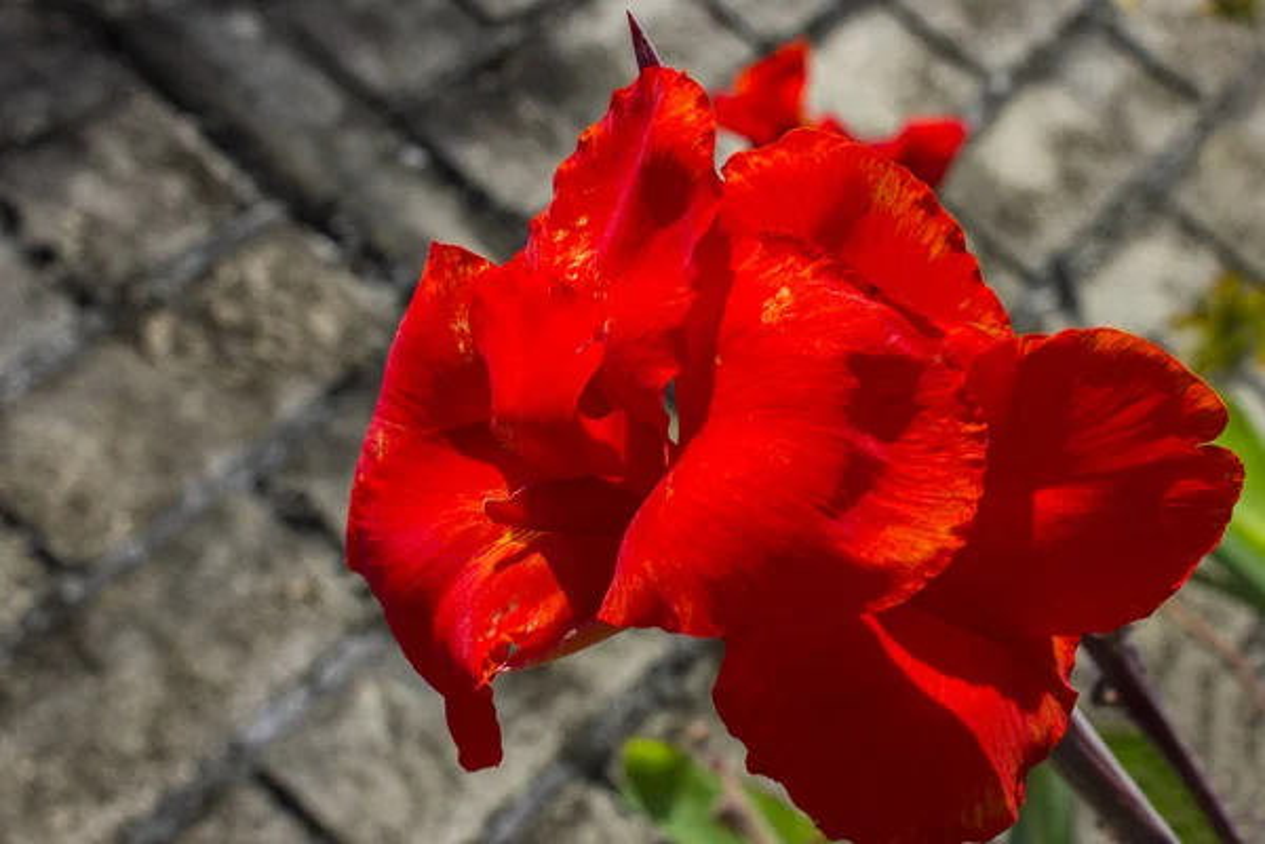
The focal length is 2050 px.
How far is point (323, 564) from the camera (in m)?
0.664
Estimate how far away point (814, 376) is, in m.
0.339
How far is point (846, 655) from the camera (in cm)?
34.4
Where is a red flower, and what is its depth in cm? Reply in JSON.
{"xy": [785, 112], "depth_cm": 44.5}
